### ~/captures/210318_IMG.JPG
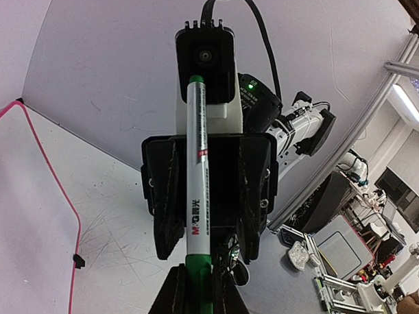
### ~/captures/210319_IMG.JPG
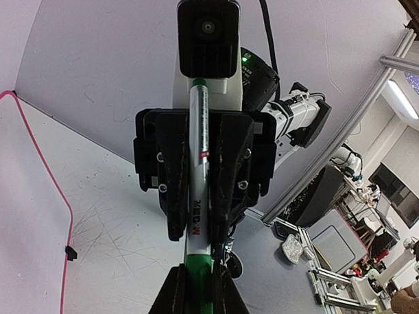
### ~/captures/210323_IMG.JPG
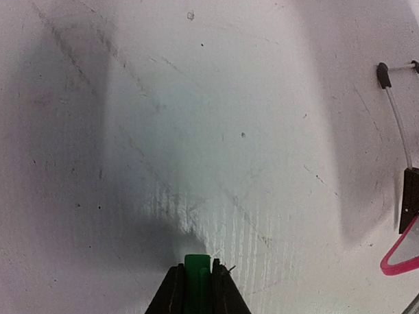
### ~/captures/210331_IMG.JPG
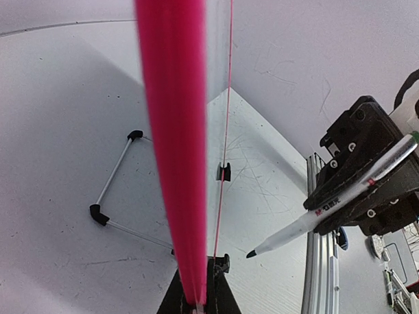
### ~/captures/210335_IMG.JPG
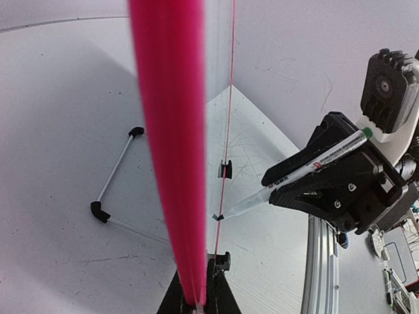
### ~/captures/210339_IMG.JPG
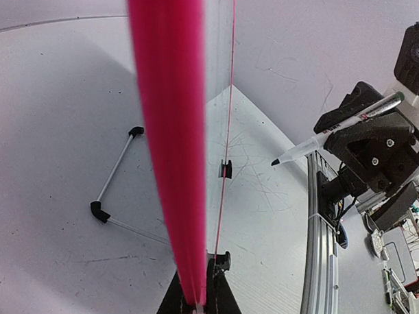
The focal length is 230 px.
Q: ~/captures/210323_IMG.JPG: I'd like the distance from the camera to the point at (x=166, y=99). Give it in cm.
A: The depth at the point at (x=166, y=99) is 9.9 cm.
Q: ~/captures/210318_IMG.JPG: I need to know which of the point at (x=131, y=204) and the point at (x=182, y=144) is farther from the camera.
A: Out of the point at (x=131, y=204) and the point at (x=182, y=144), the one further from the camera is the point at (x=131, y=204).
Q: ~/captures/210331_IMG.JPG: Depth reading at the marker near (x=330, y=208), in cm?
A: The z-distance from the camera to the marker near (x=330, y=208) is 10.6 cm.
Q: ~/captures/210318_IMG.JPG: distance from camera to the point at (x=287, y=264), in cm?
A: Along the camera's viewing axis, the point at (x=287, y=264) is 73.3 cm out.
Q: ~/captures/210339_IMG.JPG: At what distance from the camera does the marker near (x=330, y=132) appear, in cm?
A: The photo places the marker near (x=330, y=132) at a depth of 14.4 cm.
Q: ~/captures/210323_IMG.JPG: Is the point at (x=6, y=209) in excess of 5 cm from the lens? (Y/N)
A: Y
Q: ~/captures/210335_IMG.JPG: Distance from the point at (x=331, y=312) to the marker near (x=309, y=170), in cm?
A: The point at (x=331, y=312) lies at a distance from the marker near (x=309, y=170) of about 36.9 cm.
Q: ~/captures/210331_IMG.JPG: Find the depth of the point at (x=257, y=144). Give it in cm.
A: Relative to the camera, the point at (x=257, y=144) sits at a depth of 56.3 cm.
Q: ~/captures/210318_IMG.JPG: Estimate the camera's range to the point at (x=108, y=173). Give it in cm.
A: The distance from the camera to the point at (x=108, y=173) is 63.6 cm.
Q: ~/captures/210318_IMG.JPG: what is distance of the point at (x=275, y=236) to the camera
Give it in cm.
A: The range from the camera to the point at (x=275, y=236) is 83.9 cm.
